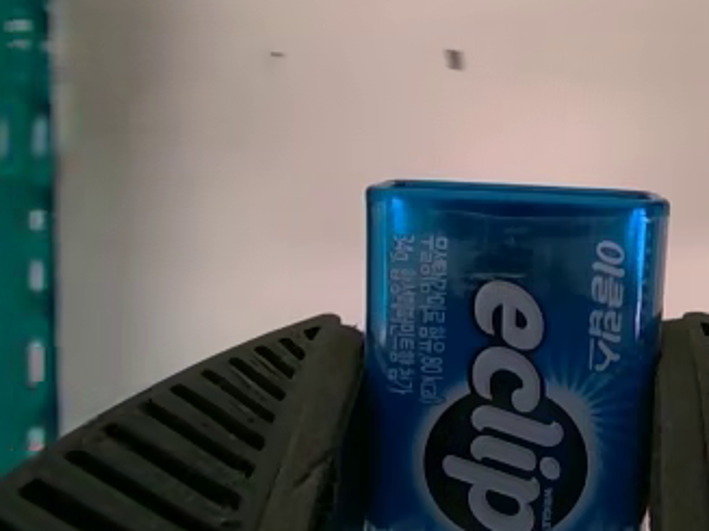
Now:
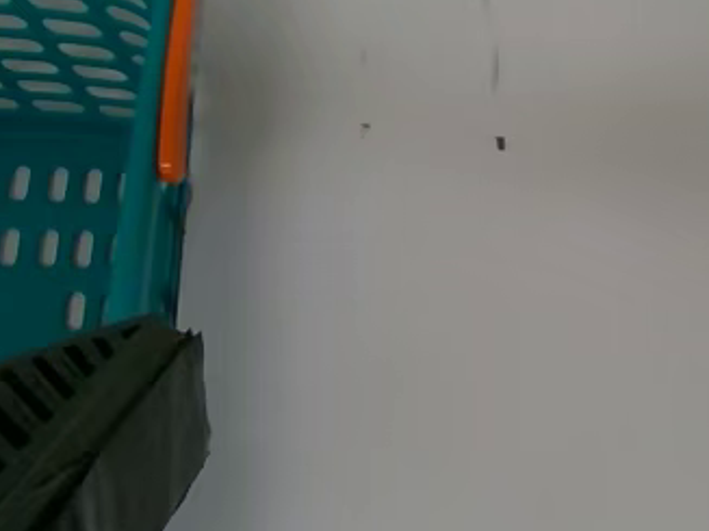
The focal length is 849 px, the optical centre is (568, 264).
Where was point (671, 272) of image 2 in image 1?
[693, 225]
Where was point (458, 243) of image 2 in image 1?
hidden
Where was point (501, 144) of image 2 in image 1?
[455, 61]
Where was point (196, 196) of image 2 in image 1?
[66, 169]
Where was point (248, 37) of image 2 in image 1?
out of view
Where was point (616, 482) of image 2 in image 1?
hidden
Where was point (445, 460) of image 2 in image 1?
hidden
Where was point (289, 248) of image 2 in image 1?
[185, 229]
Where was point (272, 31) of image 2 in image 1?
out of view
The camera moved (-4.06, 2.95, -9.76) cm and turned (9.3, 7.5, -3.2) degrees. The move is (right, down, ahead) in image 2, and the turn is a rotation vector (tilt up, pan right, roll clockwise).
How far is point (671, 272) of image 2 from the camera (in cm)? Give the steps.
In image 1: (693, 225)
Lens distortion: small
Corrected for the turn = (693, 225) rotated by (-9.3, -7.5, 3.2) degrees = (579, 367)
Parallax in y = 367 − 272 = 95 px
Pixels from centre = 367 − 264 = 103 px
Depth = (focal length × move down − pixels from centre × move ahead) ÷ parallax = (849 × 2.95 − 103 × (-9.76)) ÷ 95 = (2504.55 − (-1005.28)) ÷ 95 = 3509.83 ÷ 95 = 36.9 cm
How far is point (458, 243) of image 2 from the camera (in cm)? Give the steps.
In image 1: hidden, so can't triangulate
Depth ≈ 35.4 cm
